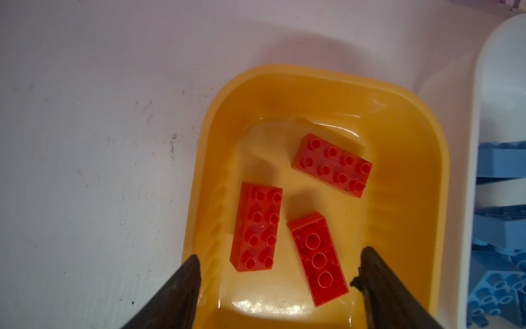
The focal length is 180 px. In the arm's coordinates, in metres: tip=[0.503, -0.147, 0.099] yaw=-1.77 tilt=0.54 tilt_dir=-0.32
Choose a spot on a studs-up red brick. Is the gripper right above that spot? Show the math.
Studs-up red brick: pixel (322, 160)
Going straight down, the gripper lands at: (257, 234)
Offset right in the image ≈ 0.057 m
Offset up in the image ≈ 0.056 m
Image right, in the arm's axes = (cos(yaw), sin(yaw)) = (cos(-1.77), sin(-1.77)) = (-0.198, -0.980)
Image up, in the arm's axes = (-sin(yaw), cos(yaw)) = (0.980, -0.198)
Move = offset right × image right + offset up × image up = 0.057 × (-0.198, -0.980) + 0.056 × (0.980, -0.198) = (0.044, -0.067) m
Target = tip + move = (0.503, -0.147) + (0.044, -0.067) = (0.547, -0.214) m
Length of the move = √(0.044² + (-0.067)²) = 0.080 m
Lined up (within 0.02 m)? 0.080 ≥ 0.02, so no
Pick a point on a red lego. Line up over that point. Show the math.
Red lego: pixel (260, 198)
Going straight down, the gripper lands at: (257, 234)
Offset right in the image ≈ 0.003 m
Offset up in the image ≈ 0.027 m
Image right, in the arm's axes = (cos(yaw), sin(yaw)) = (cos(-1.77), sin(-1.77)) = (-0.198, -0.980)
Image up, in the arm's axes = (-sin(yaw), cos(yaw)) = (0.980, -0.198)
Move = offset right × image right + offset up × image up = 0.003 × (-0.198, -0.980) + 0.027 × (0.980, -0.198) = (0.026, -0.008) m
Target = tip + move = (0.503, -0.147) + (0.026, -0.008) = (0.529, -0.155) m
Length of the move = √(0.026² + (-0.008)²) = 0.027 m
Lined up before moving (within 0.02 m)? 0.027 ≥ 0.02, so no
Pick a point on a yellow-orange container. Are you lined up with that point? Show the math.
Yellow-orange container: pixel (278, 103)
Going straight down, the gripper lands at: (257, 234)
Offset right in the image ≈ 0.017 m
Offset up in the image ≈ 0.100 m
Image right, in the arm's axes = (cos(yaw), sin(yaw)) = (cos(-1.77), sin(-1.77)) = (-0.198, -0.980)
Image up, in the arm's axes = (-sin(yaw), cos(yaw)) = (0.980, -0.198)
Move = offset right × image right + offset up × image up = 0.017 × (-0.198, -0.980) + 0.100 × (0.980, -0.198) = (0.095, -0.036) m
Target = tip + move = (0.503, -0.147) + (0.095, -0.036) = (0.598, -0.183) m
Length of the move = √(0.095² + (-0.036)²) = 0.102 m
Lined up (within 0.02 m)? 0.102 ≥ 0.02, so no
